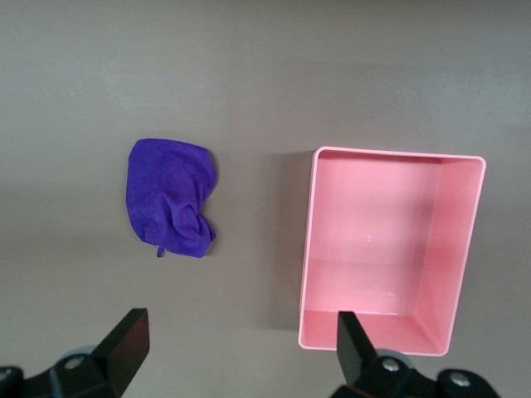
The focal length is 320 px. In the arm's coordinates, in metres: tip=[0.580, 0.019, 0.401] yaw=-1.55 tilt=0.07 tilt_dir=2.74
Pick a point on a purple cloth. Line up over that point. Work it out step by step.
Purple cloth: at (172, 173)
Where the gripper would land: (265, 192)
Gap right in the image ≈ -0.158 m
Gap up in the image ≈ 0.036 m
Image right, in the arm's axes = (cos(yaw), sin(yaw)) = (cos(-1.55), sin(-1.55)) = (0.021, -1.000)
Image up, in the arm's axes = (-sin(yaw), cos(yaw)) = (1.000, 0.021)
Move = gap right × image right + gap up × image up = -0.158 × (0.021, -1.000) + 0.036 × (1.000, 0.021) = (0.033, 0.159) m
New position = tip + move = (0.580, 0.019) + (0.033, 0.159) = (0.613, 0.178) m
Length of the move = √(0.033² + 0.159²) = 0.162 m
Lined up already (within 0.02 m)? 0.162 ≥ 0.02, so no
